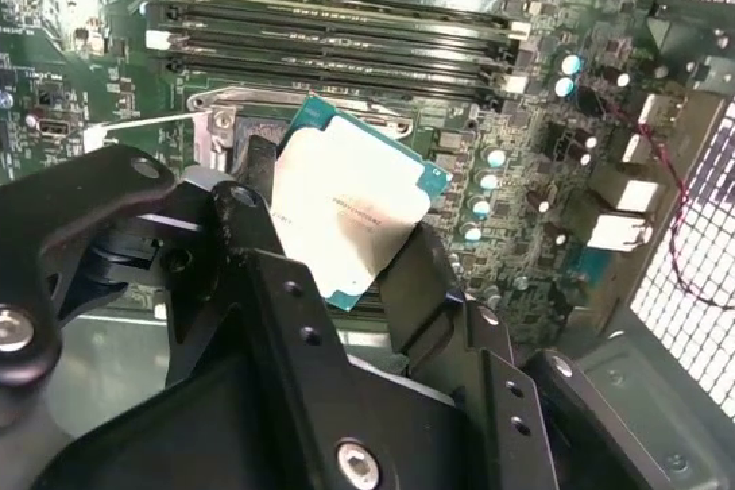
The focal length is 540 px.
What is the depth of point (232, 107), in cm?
24.1
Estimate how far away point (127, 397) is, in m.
0.245
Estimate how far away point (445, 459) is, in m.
0.080
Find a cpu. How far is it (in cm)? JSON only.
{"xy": [347, 215], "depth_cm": 14.5}
